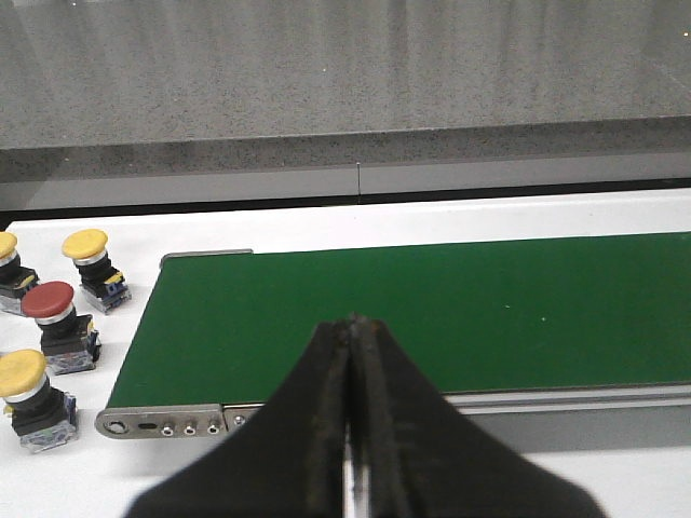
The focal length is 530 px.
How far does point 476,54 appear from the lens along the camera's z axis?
725 mm

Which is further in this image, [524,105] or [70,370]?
[524,105]

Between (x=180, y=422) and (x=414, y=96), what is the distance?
44.6cm

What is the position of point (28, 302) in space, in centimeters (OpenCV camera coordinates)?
(-24.3, 5.2, 40.9)

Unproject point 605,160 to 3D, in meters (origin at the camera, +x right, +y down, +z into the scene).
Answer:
(0.291, -0.084, 0.600)

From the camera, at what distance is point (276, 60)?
2.442 feet

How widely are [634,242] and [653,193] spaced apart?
0.216 m

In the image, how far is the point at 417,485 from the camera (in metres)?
0.060

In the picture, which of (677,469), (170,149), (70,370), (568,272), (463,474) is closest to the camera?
(463,474)

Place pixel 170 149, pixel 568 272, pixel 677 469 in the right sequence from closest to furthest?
pixel 677 469
pixel 568 272
pixel 170 149

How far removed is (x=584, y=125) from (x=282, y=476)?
583mm

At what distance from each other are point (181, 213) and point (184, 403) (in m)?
0.335

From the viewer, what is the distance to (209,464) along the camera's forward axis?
64mm

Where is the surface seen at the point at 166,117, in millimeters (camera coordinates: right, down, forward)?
(-207, -136, 614)

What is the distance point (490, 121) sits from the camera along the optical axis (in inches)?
22.39

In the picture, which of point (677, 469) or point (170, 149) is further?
point (170, 149)

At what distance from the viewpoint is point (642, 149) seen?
58.6 centimetres

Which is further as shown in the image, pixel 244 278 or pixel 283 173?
pixel 283 173

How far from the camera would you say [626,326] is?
0.369m

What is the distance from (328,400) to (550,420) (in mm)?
360

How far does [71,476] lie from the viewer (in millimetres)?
375

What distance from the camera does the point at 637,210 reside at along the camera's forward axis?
0.587 meters

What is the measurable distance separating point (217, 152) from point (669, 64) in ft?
1.855
